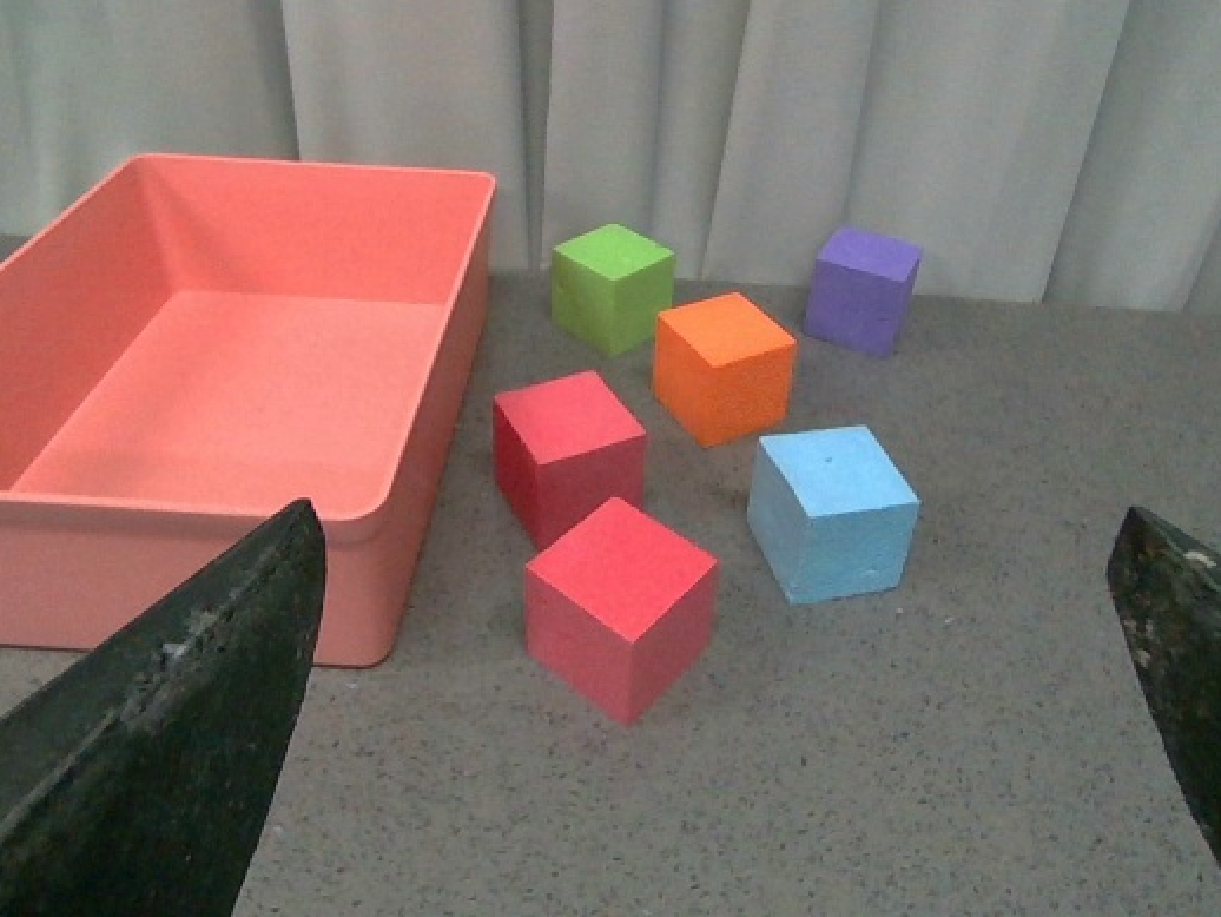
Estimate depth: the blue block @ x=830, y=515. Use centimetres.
43.2 centimetres

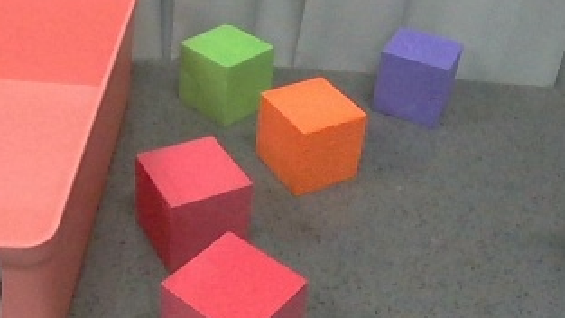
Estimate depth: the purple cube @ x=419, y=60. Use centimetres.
63.0 centimetres

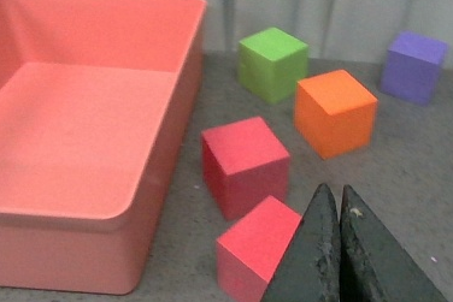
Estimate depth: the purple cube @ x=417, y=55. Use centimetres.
56.7 centimetres

